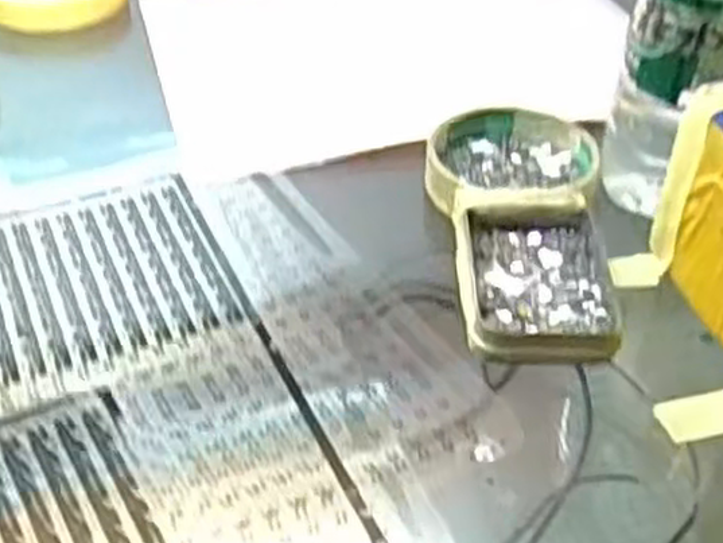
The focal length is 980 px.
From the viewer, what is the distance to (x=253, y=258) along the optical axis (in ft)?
1.438

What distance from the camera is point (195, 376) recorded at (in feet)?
1.244

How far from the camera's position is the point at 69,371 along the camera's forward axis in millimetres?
378

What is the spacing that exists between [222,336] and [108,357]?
0.047 metres

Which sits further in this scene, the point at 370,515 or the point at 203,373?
the point at 203,373

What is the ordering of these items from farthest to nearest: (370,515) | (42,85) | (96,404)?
(42,85) → (96,404) → (370,515)

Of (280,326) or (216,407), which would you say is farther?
(280,326)

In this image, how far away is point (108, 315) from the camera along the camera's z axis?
0.403 metres

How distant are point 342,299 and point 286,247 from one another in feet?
0.141

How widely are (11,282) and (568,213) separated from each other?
0.248 meters

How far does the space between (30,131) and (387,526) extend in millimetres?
517

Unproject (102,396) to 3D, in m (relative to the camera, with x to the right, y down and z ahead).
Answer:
(-0.099, 0.048, 0.368)

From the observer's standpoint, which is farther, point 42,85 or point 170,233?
point 42,85

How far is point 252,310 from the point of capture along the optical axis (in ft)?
1.350

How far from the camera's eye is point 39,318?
1.314 feet

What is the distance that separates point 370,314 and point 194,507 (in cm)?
12.0

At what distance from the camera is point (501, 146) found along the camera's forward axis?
0.504 m

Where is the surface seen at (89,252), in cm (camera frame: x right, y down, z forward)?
(-12.3, -0.8, 43.7)

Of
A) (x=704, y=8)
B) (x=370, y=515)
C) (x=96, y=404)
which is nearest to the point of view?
(x=370, y=515)

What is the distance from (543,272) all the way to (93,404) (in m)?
0.198

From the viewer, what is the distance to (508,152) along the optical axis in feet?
1.647

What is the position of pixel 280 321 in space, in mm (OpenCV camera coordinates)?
(-34, 21, 407)

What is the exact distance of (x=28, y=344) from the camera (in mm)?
389
